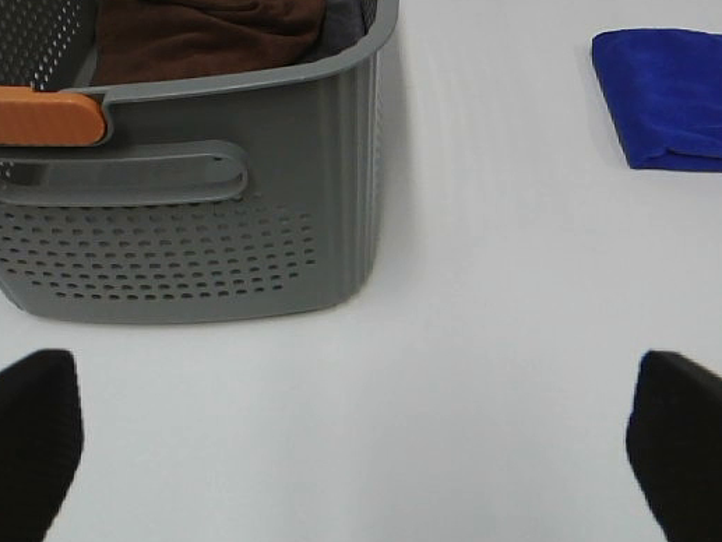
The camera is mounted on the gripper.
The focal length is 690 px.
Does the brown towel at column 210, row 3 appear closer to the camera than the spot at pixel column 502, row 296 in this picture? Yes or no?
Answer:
no
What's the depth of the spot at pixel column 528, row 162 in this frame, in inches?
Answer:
18.1
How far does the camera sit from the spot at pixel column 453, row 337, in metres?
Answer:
0.386
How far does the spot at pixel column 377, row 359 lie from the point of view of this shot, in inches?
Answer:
15.0
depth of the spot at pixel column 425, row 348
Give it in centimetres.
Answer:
38.2
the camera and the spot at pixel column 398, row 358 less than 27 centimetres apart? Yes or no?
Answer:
no
